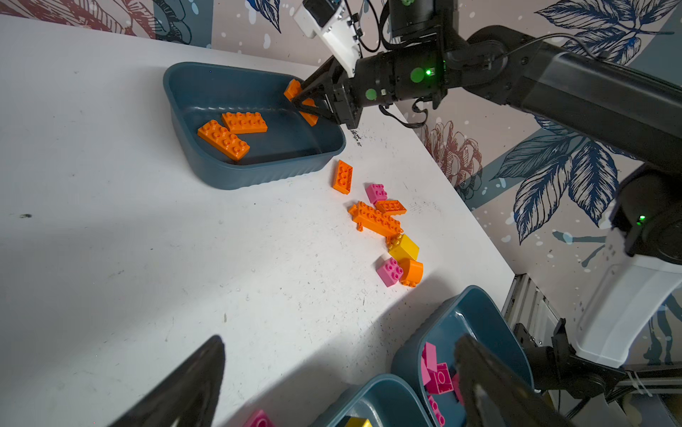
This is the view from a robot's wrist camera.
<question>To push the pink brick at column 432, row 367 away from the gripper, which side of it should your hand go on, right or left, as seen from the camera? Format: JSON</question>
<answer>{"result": "left"}</answer>
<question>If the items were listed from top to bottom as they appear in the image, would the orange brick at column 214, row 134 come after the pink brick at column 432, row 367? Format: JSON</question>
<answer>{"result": "no"}</answer>
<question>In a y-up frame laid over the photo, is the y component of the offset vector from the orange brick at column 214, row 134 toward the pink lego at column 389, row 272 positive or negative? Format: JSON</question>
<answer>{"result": "negative"}</answer>
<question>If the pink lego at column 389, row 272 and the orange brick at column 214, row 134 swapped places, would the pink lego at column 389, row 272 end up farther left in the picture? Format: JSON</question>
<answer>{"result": "yes"}</answer>
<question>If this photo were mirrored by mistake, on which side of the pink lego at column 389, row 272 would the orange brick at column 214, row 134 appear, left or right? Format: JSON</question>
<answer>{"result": "right"}</answer>
